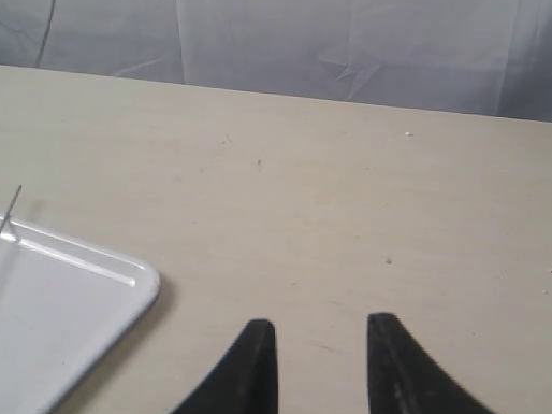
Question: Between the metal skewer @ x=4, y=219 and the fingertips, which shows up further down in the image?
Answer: The fingertips.

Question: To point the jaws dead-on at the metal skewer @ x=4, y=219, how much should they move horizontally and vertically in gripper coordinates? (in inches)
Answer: Left by 9.6 in, down by 3.1 in.

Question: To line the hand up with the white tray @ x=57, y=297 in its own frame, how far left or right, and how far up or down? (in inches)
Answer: Left by 6.9 in, down by 4.1 in.

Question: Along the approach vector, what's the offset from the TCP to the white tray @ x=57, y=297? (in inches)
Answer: 8.6 in.

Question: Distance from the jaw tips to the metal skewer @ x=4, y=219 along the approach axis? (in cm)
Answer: 29.5 cm.

